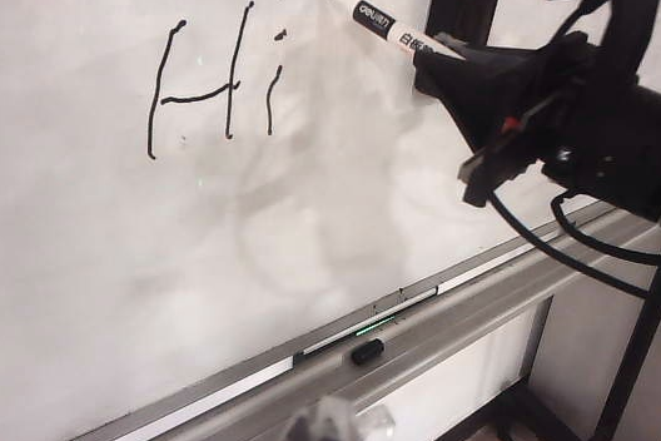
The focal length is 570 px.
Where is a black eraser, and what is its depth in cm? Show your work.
Location: (368, 350)
Endpoints: (351, 360), (382, 345)
Span in pixels = √((382 - 351)² + (360 - 345)²) = 34 px
True span ≈ 3.5 cm
Depth = focal length · true span / span in pixels = 570 · 3.5 / 34 = 58.7 cm
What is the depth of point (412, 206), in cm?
54.1
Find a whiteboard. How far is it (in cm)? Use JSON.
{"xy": [123, 274], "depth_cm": 36.2}
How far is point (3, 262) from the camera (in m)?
0.307
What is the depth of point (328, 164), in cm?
44.1
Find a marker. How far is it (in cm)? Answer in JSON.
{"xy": [376, 20], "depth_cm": 34.4}
